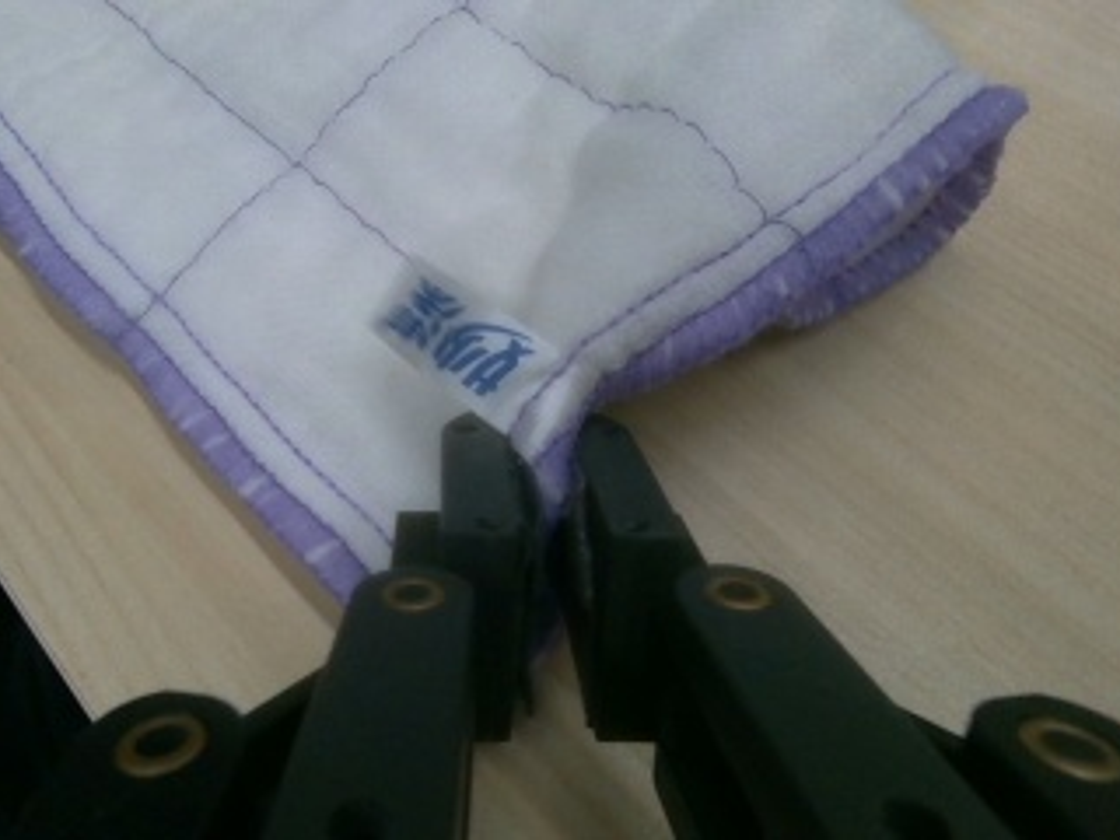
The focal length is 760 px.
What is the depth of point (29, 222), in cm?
12.9
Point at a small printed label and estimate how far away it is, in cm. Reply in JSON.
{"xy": [460, 341], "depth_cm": 9.8}
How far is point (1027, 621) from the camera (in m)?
0.102
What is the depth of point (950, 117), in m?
0.091
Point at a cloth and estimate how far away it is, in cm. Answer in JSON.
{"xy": [645, 176], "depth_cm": 9.9}
